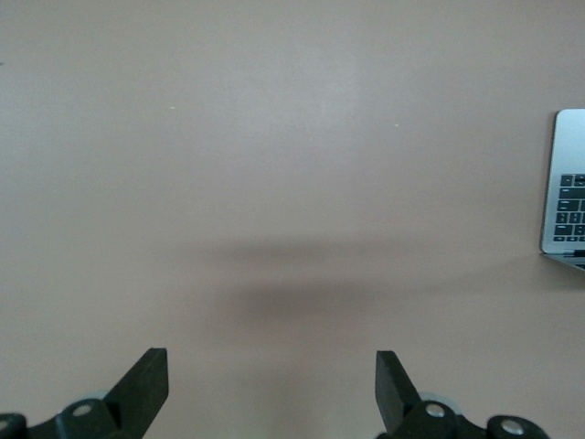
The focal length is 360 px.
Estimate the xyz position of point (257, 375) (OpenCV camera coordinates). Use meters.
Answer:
(-0.063, 0.251, 0.583)

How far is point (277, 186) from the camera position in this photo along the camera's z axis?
53.0 cm

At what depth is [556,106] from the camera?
0.50 meters

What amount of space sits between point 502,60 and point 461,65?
57mm

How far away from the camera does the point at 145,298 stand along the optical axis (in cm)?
56.7

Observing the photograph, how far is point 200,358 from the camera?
58.1 centimetres

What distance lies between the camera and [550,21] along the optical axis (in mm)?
482

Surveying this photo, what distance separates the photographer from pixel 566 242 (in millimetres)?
527

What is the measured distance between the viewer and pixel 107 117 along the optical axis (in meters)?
0.52

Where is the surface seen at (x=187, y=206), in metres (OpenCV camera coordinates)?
(-0.164, -0.026, 0.540)

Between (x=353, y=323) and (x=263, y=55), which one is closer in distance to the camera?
(x=263, y=55)

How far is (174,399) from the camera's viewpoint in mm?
597

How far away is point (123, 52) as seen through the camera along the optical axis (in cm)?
50.5

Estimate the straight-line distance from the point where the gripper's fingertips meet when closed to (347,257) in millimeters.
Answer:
392

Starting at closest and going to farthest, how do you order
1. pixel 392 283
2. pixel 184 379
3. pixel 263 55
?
pixel 263 55
pixel 392 283
pixel 184 379

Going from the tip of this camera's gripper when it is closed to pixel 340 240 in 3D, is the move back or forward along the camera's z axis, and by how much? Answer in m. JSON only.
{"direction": "forward", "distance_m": 0.377}

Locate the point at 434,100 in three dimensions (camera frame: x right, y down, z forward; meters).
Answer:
(0.199, -0.176, 0.503)

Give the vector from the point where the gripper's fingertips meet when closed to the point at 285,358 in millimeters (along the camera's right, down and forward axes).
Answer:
(-6, 159, 412)

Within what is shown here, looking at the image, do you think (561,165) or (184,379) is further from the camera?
(184,379)

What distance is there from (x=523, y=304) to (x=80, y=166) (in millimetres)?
715

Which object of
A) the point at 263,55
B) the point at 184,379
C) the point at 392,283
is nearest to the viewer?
the point at 263,55

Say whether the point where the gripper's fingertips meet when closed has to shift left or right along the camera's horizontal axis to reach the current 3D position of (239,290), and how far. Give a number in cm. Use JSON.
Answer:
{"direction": "left", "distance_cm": 7.9}

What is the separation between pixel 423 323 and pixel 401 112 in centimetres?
32.6

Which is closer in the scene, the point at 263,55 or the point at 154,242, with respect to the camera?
the point at 263,55

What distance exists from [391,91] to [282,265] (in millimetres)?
301

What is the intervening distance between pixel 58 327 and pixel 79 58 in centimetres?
42.6

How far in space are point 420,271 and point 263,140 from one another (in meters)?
0.31
